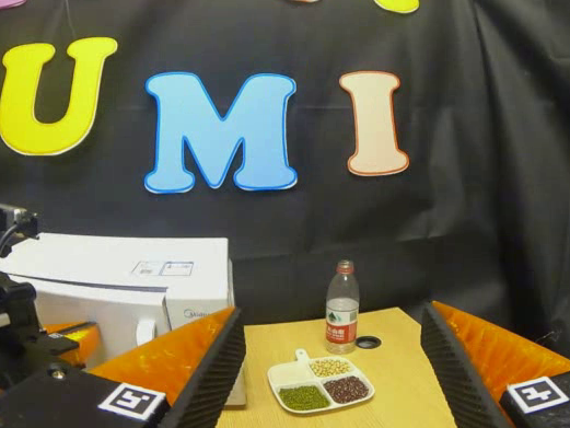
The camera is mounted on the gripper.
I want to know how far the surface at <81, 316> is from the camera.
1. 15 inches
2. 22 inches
1

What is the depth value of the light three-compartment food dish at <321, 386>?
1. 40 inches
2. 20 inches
2

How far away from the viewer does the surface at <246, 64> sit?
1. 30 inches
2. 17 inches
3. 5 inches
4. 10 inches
1

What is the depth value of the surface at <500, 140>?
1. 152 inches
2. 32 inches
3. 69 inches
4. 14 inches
2

